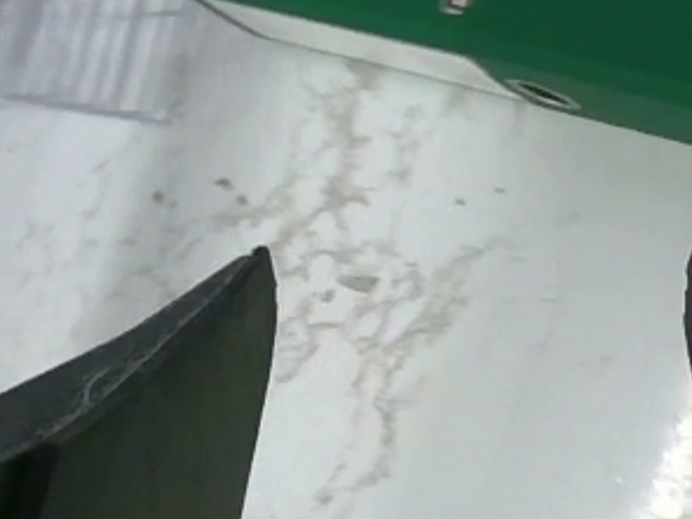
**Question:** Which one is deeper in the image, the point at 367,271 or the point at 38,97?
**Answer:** The point at 38,97

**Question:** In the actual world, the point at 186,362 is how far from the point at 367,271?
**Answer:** 36.1 cm

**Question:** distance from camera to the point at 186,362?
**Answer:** 11.2 cm

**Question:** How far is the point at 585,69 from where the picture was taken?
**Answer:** 31.9 cm

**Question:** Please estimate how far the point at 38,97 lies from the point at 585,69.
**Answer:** 49.0 cm

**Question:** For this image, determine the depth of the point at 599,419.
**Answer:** 37.4 cm

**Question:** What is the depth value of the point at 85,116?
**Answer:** 67.3 cm

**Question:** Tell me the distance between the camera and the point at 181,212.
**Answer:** 58.0 cm

